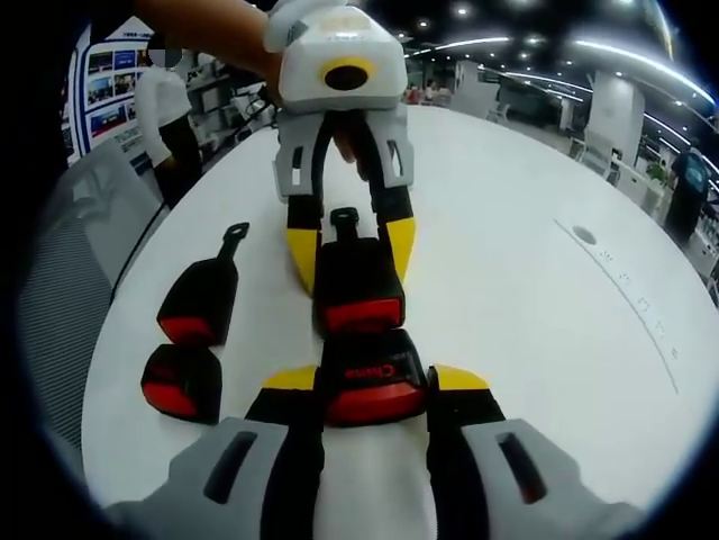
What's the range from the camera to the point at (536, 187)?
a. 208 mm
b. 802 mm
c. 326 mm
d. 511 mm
c. 326 mm
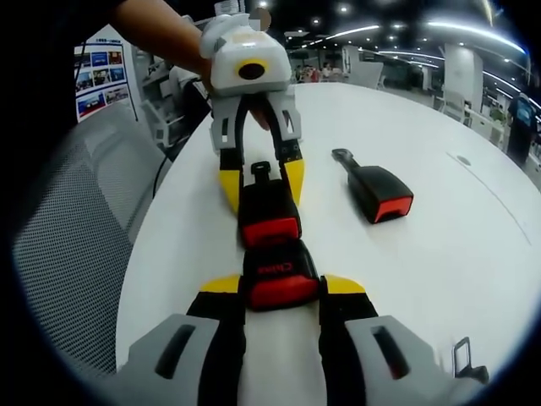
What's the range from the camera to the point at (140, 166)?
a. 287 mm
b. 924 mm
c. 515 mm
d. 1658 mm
a. 287 mm
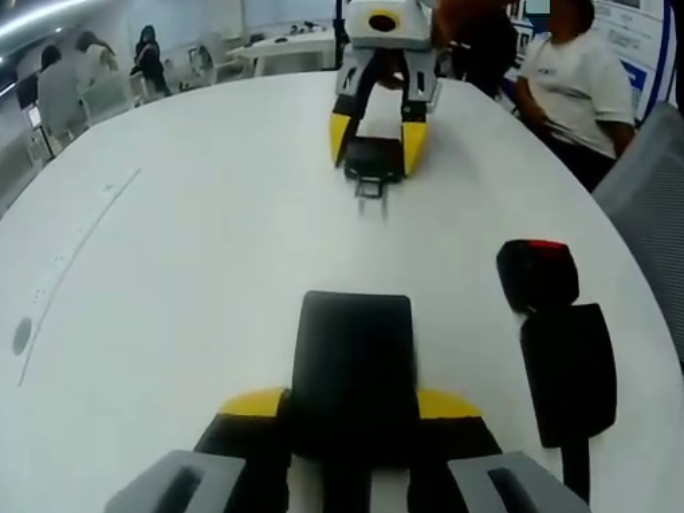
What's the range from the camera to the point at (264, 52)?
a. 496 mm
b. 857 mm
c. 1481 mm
c. 1481 mm
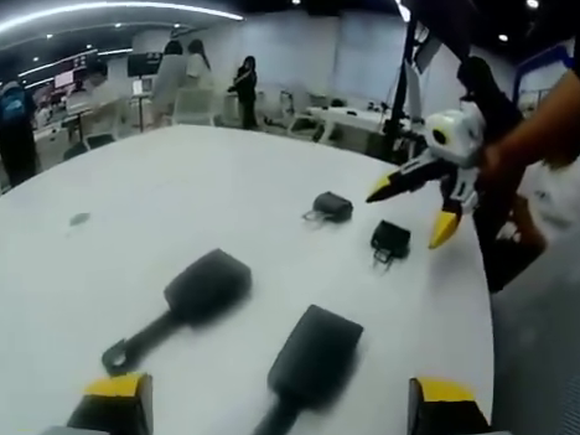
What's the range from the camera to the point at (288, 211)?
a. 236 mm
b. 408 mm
b. 408 mm
